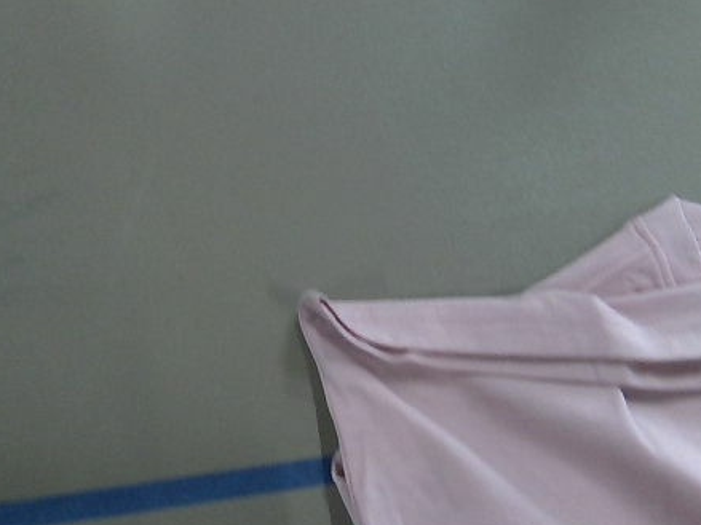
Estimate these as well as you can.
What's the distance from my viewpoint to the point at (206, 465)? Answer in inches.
9.9 inches
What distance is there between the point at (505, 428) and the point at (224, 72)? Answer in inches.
7.1 inches
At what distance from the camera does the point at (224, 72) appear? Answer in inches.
12.2 inches
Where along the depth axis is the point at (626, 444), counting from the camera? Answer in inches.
10.4 inches
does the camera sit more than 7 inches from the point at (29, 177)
yes
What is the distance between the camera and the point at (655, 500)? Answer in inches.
10.2 inches
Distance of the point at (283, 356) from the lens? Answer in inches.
10.5 inches
